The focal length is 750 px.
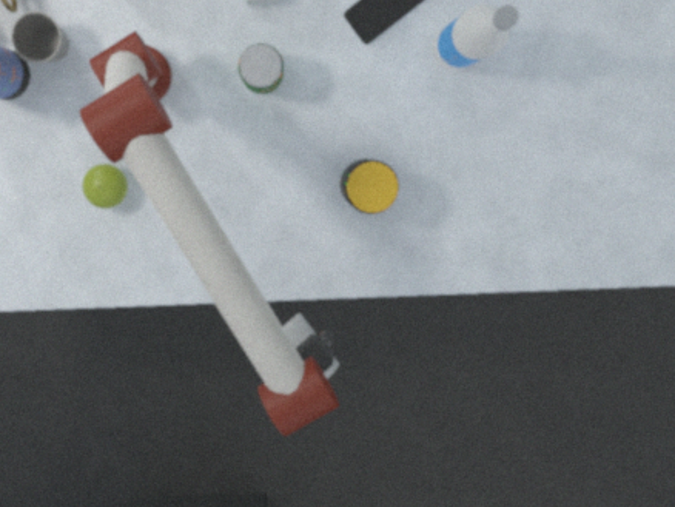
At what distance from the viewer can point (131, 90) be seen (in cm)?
85.2

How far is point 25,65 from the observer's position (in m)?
1.244

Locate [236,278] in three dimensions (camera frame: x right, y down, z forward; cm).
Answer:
(-12.8, 3.1, 94.1)

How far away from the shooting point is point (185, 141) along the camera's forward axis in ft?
4.266

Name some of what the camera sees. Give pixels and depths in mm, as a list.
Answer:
- phone (387, 3): 1286 mm
- jar (369, 185): 1212 mm

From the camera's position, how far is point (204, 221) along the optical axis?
915mm

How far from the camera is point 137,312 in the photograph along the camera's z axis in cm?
225.8

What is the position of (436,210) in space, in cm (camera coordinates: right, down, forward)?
(17.3, -7.7, 135.0)

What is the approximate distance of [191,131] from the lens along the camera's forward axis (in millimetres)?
1299

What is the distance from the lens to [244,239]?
52.44 inches

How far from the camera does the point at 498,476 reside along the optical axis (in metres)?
2.413
